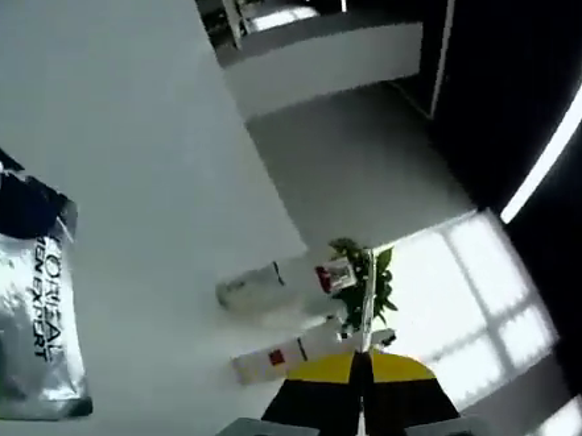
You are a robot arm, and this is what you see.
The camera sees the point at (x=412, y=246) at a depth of 2439 mm.
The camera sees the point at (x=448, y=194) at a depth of 2575 mm.
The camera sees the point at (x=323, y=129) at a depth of 3299 mm.
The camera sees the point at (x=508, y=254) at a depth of 2147 mm.
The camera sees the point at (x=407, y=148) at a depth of 2941 mm.
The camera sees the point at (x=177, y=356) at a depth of 202 mm.
